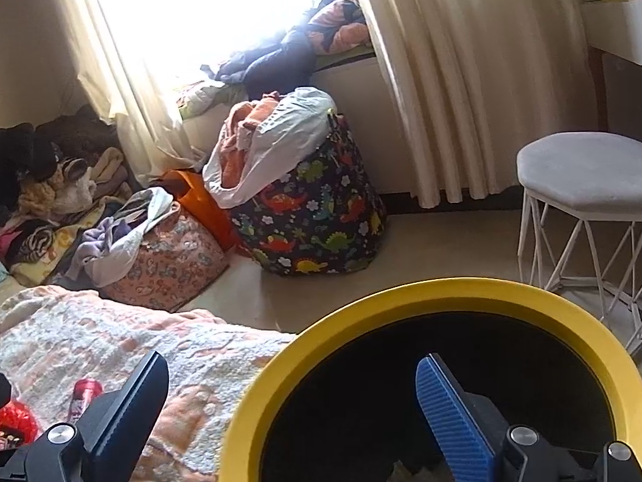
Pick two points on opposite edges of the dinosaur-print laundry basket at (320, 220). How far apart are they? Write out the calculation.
Physical size ≈ 50.5 cm
Edge pixels: (265, 269), (365, 172)
Apparent size = √((365 − 265)² + (269 − 172)²) = 139 px
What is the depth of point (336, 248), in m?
1.23
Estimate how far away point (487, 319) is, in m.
0.27
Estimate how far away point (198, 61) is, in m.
1.91
